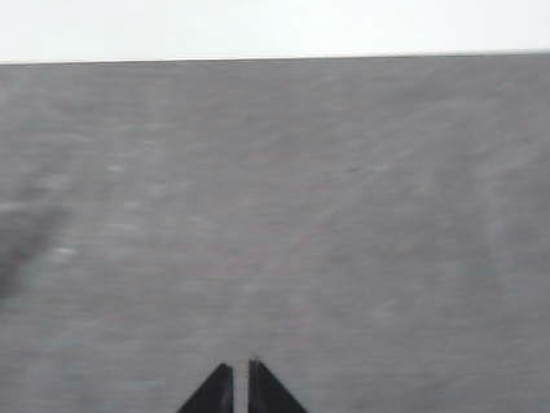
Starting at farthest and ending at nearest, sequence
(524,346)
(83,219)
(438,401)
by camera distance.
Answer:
(83,219)
(524,346)
(438,401)

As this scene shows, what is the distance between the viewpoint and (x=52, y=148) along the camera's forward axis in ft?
1.609

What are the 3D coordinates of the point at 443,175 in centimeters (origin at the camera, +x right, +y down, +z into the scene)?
(12.4, -2.3, 44.5)

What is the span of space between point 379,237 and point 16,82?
1.536ft

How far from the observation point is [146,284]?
1.089 feet

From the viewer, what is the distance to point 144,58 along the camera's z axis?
2.272 ft

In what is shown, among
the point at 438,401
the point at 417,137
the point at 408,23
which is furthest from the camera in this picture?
the point at 408,23

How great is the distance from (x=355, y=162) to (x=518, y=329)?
0.200 m

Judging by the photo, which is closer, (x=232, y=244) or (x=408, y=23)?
(x=232, y=244)

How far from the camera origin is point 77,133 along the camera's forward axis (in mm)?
517

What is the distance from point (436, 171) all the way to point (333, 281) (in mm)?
162

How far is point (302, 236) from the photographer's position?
0.375 m

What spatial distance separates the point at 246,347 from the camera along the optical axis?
0.946 feet

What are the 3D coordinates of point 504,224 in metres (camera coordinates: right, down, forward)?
(0.147, 0.012, 0.387)

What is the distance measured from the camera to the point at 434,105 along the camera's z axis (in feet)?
1.854

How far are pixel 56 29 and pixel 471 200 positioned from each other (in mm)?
507

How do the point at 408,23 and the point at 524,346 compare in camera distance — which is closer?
the point at 524,346

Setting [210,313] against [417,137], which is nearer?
[210,313]

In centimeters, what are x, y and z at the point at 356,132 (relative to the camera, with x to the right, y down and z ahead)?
(7.0, -6.3, 51.5)

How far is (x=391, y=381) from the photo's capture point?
0.886 feet

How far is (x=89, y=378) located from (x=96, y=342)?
25 mm

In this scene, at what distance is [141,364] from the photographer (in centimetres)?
27.8

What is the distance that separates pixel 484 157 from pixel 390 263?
0.555 feet
